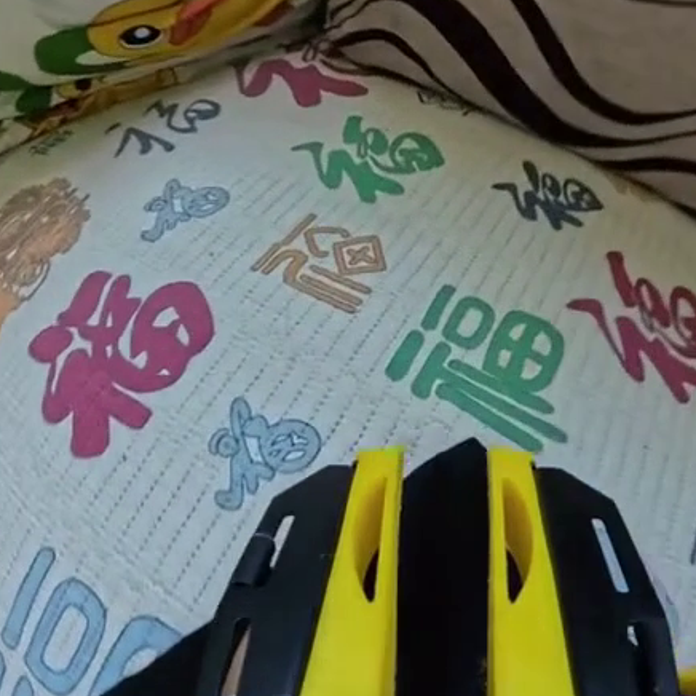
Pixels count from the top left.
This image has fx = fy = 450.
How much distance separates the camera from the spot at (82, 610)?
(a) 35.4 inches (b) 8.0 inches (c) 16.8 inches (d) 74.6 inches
b

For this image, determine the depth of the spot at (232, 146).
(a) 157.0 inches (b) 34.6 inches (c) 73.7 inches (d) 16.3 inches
d

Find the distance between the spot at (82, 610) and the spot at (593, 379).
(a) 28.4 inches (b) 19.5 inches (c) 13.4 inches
c

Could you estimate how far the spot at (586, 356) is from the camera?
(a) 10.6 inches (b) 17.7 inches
a

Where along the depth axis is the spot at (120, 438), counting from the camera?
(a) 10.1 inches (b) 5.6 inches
a

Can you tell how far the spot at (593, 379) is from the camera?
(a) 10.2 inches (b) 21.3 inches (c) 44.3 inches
a

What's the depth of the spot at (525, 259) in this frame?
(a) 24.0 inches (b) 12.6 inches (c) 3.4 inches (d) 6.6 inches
b

